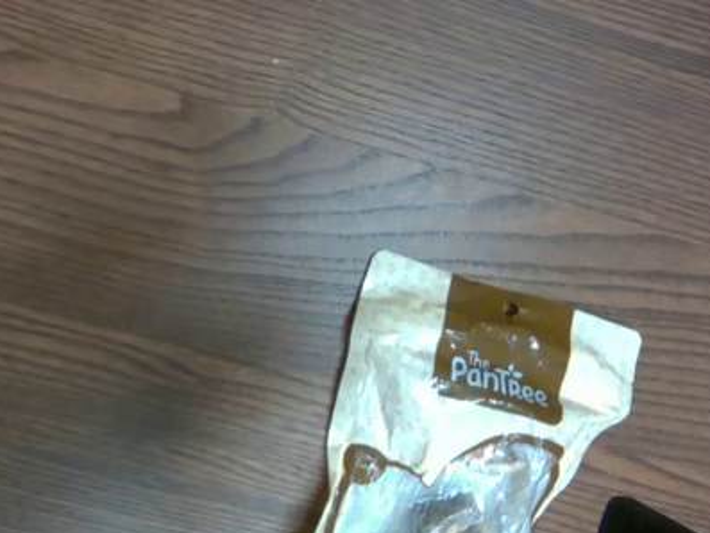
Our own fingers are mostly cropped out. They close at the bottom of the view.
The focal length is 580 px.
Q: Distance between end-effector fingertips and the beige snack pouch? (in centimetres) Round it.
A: About 22 cm straight-line.
